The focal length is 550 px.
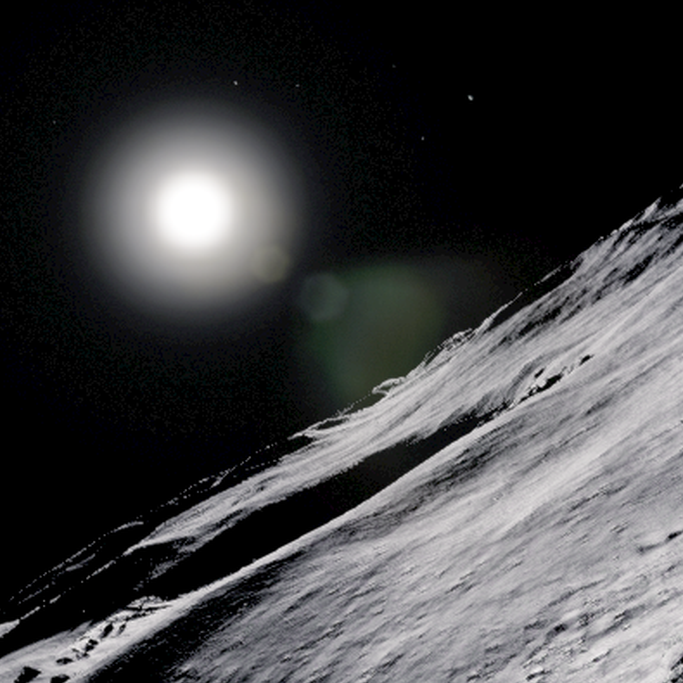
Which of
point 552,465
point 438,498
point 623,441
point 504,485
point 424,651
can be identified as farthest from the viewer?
point 438,498

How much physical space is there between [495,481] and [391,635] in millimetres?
27067

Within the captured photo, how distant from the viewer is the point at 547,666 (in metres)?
20.6

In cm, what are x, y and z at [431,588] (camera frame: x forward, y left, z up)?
(3470, -495, -1410)

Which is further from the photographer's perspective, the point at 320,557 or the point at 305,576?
the point at 320,557

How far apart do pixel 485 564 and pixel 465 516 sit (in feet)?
53.5

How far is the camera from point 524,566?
28.8 m

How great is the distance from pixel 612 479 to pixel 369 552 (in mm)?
27194

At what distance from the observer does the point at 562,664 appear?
790 inches

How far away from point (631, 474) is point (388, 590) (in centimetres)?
1748

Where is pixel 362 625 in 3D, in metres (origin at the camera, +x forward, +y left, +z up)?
(36.45, -0.99, -17.10)

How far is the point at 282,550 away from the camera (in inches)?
2802

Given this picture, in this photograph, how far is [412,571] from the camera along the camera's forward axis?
132 feet

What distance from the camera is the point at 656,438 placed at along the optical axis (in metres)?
35.0

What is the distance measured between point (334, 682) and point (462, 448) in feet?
159

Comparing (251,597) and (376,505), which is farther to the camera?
(376,505)

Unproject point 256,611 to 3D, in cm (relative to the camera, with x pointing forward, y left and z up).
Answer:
(5283, 806, -2409)

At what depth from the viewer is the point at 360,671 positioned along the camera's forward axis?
100 ft

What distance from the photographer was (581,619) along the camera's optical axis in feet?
71.4

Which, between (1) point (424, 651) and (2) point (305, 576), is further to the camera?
(2) point (305, 576)

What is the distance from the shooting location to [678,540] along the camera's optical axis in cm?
2266

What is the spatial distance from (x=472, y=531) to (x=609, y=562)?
17.8 metres

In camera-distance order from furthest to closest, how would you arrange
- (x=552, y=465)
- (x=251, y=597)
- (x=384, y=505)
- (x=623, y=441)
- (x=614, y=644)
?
(x=384, y=505) → (x=251, y=597) → (x=552, y=465) → (x=623, y=441) → (x=614, y=644)
